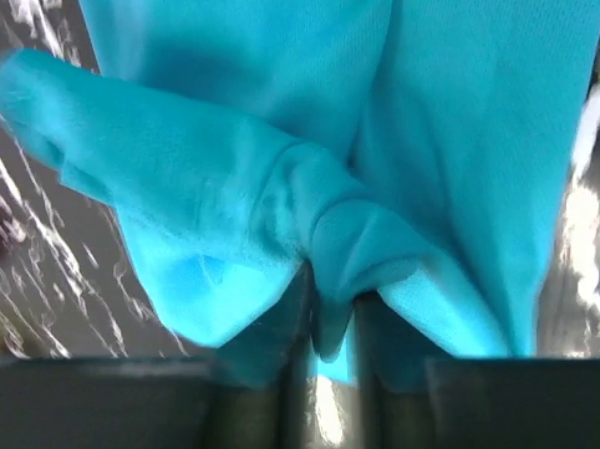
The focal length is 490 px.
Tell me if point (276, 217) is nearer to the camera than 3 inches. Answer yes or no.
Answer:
no
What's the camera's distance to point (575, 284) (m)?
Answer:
Somewhere near 0.170 meters.
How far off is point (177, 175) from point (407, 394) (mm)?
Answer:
Just about 122 millimeters.
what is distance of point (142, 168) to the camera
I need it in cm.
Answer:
15.2 centimeters or so.
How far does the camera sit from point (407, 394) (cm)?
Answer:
4.1 centimeters or so.
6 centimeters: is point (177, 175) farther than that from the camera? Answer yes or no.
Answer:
yes
